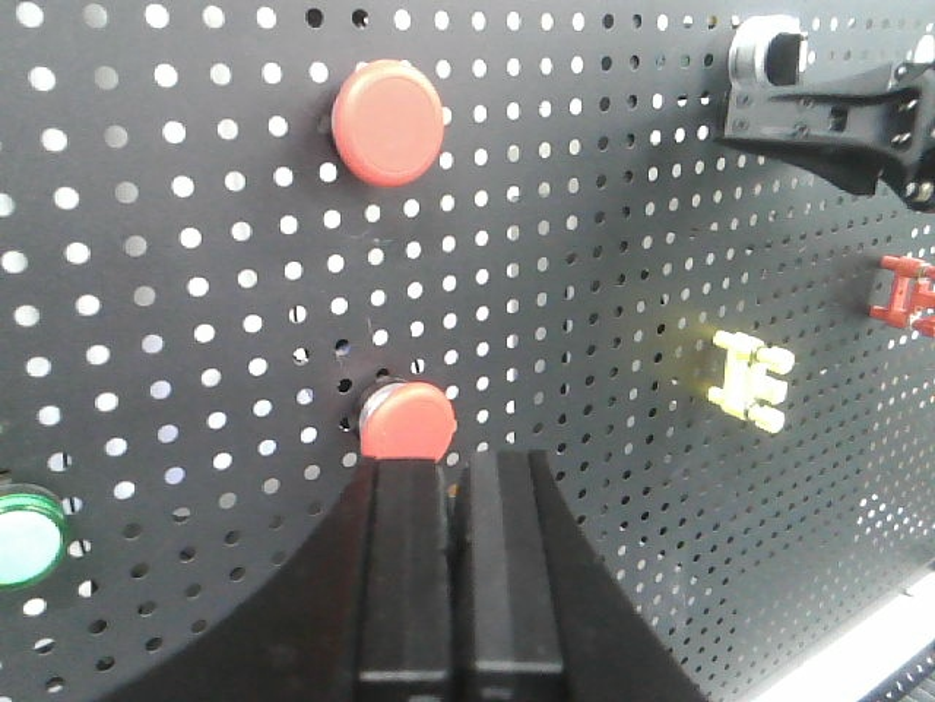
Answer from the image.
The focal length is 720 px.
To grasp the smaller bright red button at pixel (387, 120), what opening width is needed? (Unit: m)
0.037 m.
